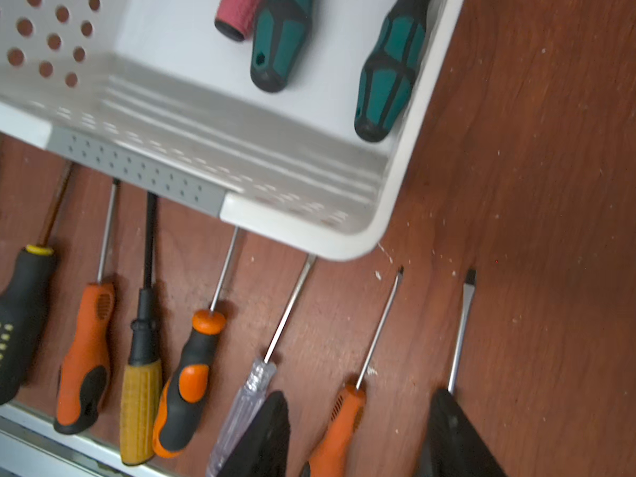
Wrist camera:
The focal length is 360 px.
> Tell me the distance between the camera and point (307, 222). Report lengths in mm.
143 mm
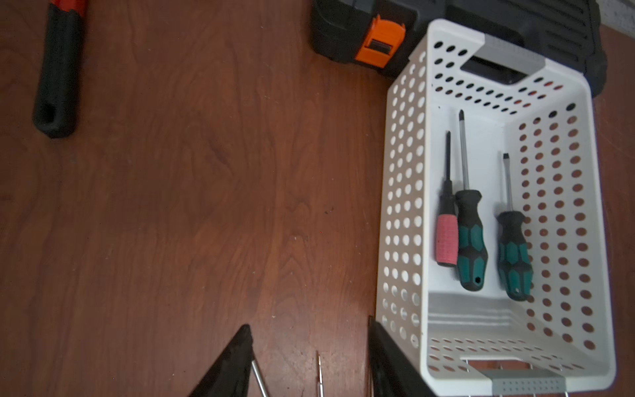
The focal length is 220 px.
> Tell me the distance between the camera and point (452, 142). Report lengths in mm.
293 mm
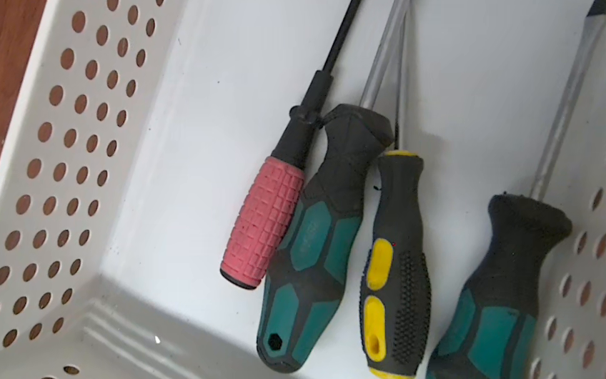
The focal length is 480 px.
> Tell me the distance between the camera and point (110, 76). Report lengths in mm.
212 mm
